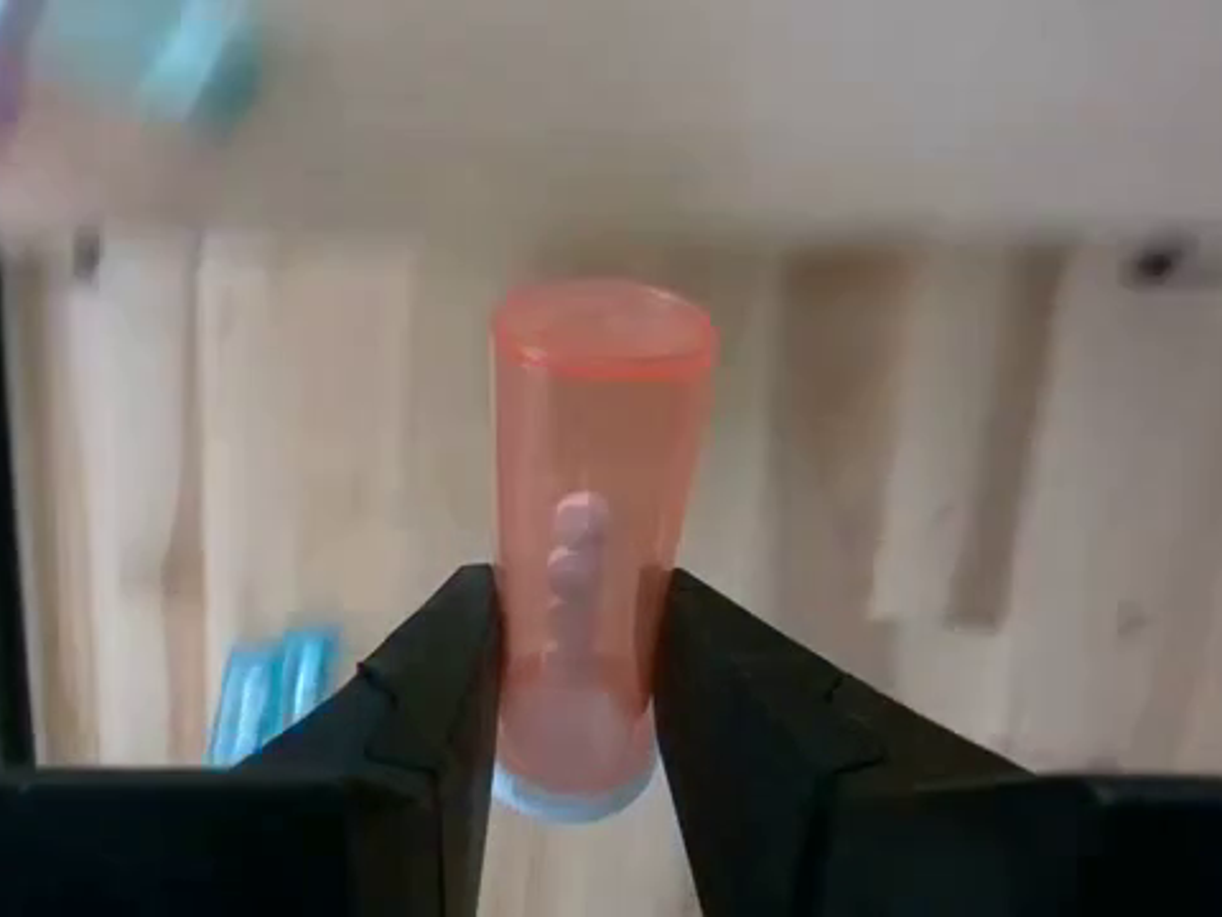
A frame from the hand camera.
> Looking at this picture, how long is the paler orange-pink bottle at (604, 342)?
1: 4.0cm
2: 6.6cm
2
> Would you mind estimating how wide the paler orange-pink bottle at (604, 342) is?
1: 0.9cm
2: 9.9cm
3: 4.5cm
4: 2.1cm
4
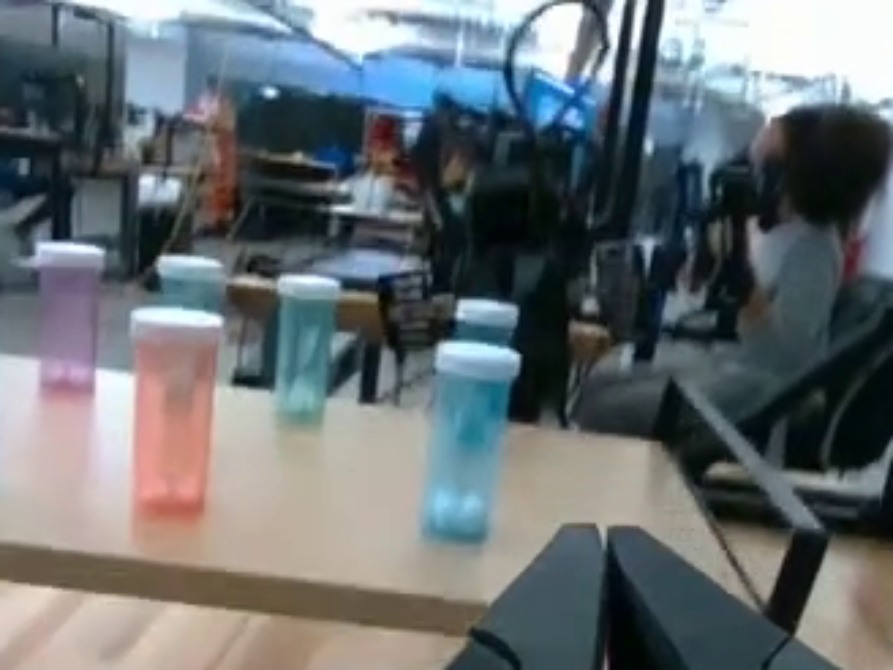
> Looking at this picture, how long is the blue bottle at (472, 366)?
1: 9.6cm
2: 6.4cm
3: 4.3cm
2
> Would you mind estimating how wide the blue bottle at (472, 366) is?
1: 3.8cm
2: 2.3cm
2
